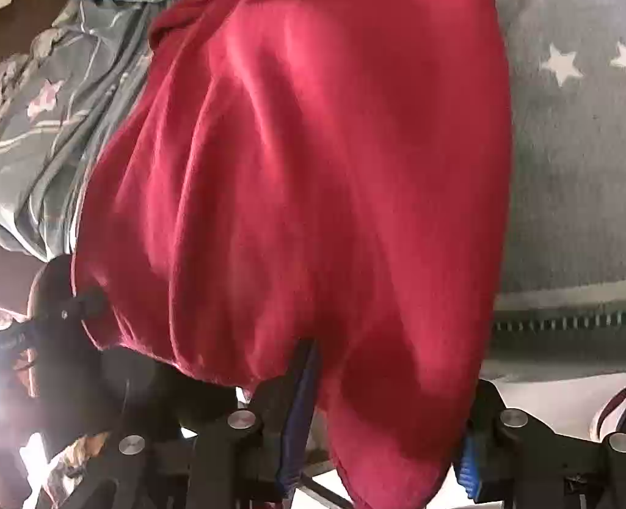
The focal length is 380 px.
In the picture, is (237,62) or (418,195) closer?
(418,195)

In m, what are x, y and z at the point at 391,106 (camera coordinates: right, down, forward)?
(0.025, -0.050, 0.118)

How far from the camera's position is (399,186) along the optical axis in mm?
110

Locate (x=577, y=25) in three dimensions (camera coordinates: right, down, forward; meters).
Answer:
(0.098, -0.090, 0.098)

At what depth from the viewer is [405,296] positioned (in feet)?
0.342

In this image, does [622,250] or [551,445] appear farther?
[622,250]

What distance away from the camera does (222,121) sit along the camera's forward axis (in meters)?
0.187

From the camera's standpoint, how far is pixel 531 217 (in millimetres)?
111

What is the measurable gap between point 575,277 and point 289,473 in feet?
0.343

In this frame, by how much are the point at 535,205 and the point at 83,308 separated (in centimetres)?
28.4

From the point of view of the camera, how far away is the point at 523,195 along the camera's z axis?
11.3 centimetres

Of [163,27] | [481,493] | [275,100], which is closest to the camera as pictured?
[481,493]

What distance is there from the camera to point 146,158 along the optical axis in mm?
248

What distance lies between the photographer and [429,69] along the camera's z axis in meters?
0.117

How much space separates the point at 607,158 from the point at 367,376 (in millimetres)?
107

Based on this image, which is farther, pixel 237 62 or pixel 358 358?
pixel 237 62

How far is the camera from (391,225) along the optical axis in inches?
4.37

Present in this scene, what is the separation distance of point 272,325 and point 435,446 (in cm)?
8.2

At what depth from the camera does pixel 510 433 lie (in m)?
0.068

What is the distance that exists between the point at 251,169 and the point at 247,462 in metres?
0.130

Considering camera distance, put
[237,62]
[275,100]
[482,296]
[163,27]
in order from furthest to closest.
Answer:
[163,27]
[237,62]
[275,100]
[482,296]

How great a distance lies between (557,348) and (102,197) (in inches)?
12.22

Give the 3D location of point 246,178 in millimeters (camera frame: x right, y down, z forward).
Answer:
(-32, -35, 172)
